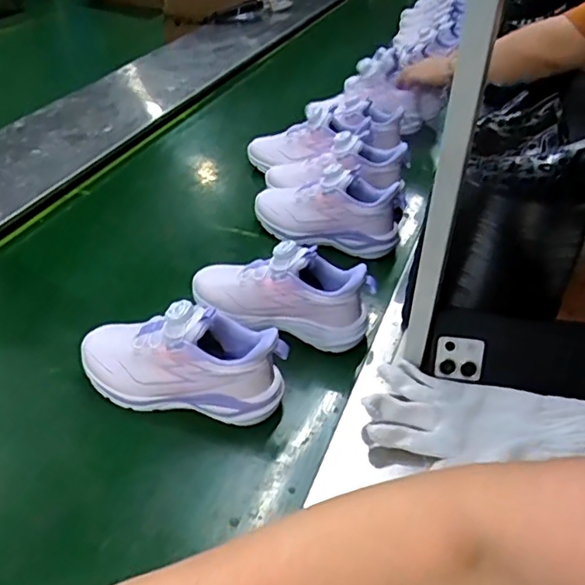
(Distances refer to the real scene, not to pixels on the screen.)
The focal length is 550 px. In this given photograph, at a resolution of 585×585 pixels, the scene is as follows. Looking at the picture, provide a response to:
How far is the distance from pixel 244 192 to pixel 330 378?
0.40 metres

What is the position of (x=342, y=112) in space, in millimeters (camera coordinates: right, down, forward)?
(89, -319, 984)

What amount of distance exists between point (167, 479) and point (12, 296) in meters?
0.36

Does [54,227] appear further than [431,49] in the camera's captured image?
No

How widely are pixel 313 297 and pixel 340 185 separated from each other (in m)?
0.22

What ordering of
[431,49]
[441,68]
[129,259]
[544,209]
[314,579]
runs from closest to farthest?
[314,579], [544,209], [129,259], [441,68], [431,49]

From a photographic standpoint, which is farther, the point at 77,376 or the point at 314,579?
the point at 77,376

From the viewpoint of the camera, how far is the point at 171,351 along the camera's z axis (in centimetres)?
52.8

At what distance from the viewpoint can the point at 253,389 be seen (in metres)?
0.54

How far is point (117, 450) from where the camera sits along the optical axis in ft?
1.76

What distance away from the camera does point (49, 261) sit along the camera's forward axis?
779 mm

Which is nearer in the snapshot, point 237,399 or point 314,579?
point 314,579

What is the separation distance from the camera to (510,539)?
0.27 m

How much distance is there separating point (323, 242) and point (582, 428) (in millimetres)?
421

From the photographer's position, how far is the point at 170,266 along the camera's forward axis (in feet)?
2.46

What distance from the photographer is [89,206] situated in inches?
34.74

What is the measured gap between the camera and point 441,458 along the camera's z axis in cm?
49.6

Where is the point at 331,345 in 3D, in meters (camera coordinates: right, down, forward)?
(0.045, 0.061, 0.637)

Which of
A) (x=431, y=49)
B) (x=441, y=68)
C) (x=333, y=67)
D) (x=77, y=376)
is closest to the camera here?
(x=77, y=376)

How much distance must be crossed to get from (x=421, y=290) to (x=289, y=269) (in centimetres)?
15.3

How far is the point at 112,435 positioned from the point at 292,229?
0.39 m

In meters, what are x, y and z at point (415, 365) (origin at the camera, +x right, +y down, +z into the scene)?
(0.127, 0.075, 0.571)

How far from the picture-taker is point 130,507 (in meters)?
0.50
